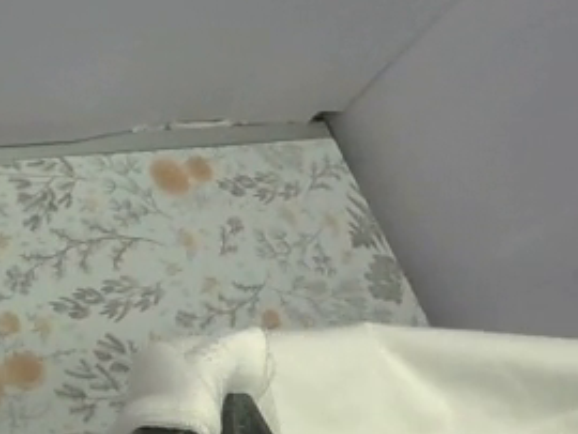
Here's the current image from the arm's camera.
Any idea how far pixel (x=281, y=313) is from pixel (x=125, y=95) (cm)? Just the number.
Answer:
24.2
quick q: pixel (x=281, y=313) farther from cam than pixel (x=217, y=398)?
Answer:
yes
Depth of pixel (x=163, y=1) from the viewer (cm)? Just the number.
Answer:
65.9
